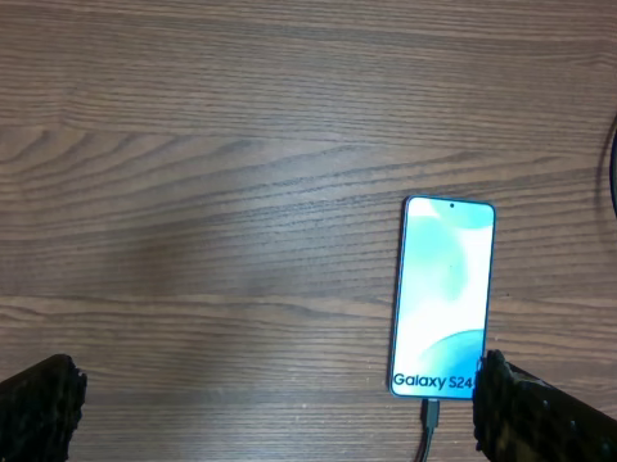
1. If the end effector travels 0.1 meters straight along where it's pointed, does it stop short of the phone? Reply YES or NO.
YES
2. Where does the phone sit, left or right, with respect to the gripper?
right
